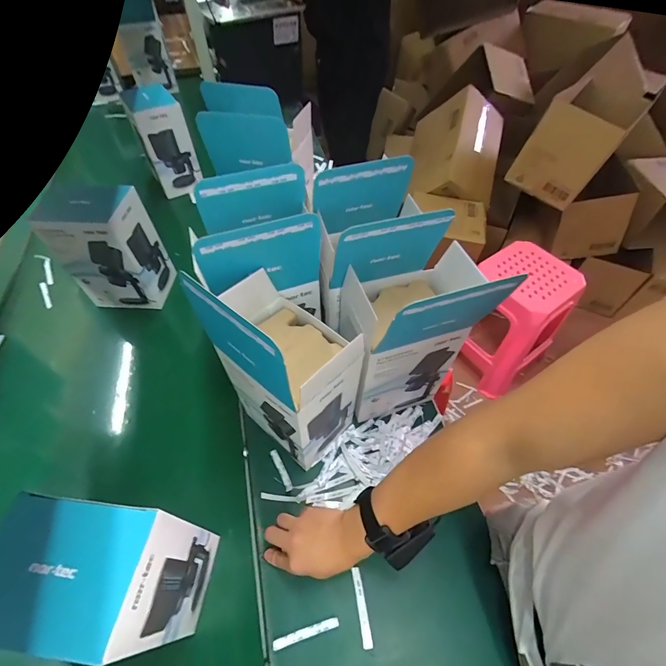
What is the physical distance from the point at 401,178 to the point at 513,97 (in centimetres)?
136.1

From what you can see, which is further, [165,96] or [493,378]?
[493,378]

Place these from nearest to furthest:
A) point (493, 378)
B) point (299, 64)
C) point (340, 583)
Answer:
point (340, 583), point (299, 64), point (493, 378)

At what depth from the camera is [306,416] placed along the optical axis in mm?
423

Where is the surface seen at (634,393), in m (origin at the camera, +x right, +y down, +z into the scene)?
(0.212, 0.042, 0.246)

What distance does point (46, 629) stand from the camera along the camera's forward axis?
28.7 cm

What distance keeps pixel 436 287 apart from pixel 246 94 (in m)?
0.459

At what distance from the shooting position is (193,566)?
442 mm

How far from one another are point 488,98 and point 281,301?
1520 mm

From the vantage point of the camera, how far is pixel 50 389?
932 millimetres

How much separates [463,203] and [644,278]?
2.687ft

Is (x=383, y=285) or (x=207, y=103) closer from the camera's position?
(x=383, y=285)

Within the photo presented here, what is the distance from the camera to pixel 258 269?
436 millimetres

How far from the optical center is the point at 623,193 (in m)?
1.271

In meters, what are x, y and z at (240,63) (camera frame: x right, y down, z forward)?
(-0.308, -0.902, 1.172)

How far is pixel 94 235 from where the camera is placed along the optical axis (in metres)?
0.618

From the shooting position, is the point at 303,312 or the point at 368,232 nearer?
the point at 368,232

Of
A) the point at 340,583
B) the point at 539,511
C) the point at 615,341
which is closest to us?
the point at 615,341

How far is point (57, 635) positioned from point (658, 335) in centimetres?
50.7

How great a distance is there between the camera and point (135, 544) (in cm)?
33.1

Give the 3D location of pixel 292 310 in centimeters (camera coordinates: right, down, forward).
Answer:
(-5.8, -3.3, 49.9)

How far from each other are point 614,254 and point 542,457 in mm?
1602

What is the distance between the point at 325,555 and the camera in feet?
1.371
